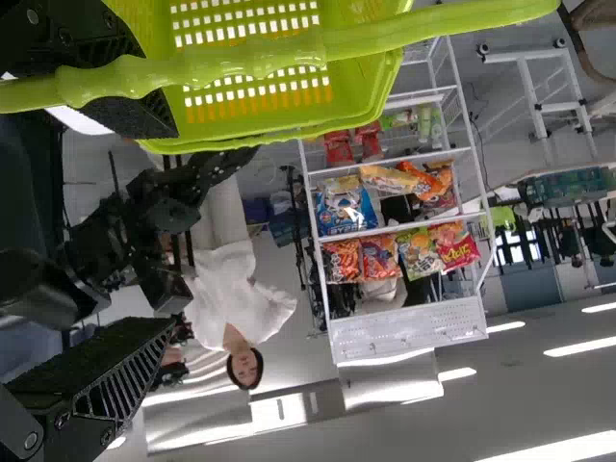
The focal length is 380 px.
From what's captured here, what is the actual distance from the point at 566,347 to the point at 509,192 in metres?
4.781

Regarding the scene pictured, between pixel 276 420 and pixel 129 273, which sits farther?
pixel 276 420

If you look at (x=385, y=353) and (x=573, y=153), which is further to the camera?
(x=573, y=153)

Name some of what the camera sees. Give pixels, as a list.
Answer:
- green handle [385,39]

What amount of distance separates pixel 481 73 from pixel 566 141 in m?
1.815

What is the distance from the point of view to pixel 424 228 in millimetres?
1667

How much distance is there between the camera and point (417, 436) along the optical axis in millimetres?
3632

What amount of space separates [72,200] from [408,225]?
3.131 metres

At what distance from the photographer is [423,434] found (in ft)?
11.934

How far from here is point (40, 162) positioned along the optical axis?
1.208m

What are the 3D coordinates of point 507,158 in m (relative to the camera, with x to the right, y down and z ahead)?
(2.000, -0.689, 3.746)

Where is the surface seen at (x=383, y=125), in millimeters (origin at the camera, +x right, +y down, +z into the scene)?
(344, -459, 1704)

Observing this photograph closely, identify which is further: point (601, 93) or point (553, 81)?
point (601, 93)

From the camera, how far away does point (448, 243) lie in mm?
1665

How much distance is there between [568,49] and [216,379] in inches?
147.75

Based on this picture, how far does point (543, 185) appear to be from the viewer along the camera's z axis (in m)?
1.862

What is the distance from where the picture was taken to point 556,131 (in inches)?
133.41

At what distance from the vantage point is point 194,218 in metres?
0.491
